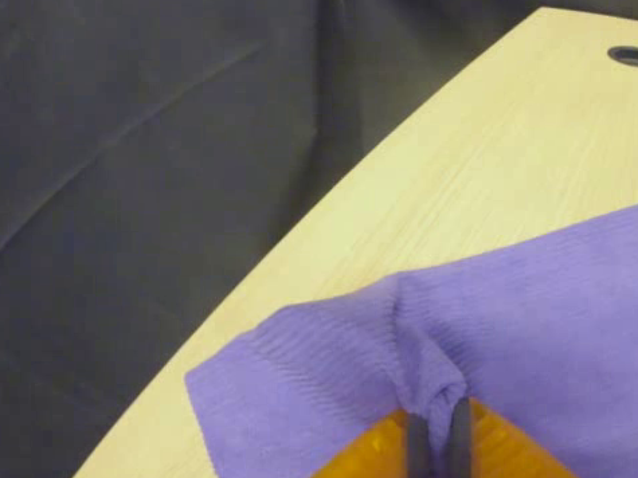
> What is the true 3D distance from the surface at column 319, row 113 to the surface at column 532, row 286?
0.701 m
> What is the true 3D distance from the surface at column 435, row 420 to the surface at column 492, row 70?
0.357 m
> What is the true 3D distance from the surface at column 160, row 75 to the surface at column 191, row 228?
0.271 m
